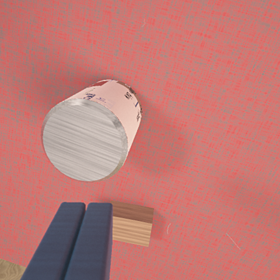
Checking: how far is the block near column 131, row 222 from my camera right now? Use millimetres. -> 318 millimetres.
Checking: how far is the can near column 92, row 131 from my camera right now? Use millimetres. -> 192 millimetres.
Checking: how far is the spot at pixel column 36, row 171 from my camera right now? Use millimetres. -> 346 millimetres.
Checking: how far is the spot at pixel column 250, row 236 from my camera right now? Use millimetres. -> 341 millimetres.
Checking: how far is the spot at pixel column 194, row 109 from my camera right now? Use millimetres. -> 287 millimetres.
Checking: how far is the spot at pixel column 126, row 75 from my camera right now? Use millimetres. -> 282 millimetres.
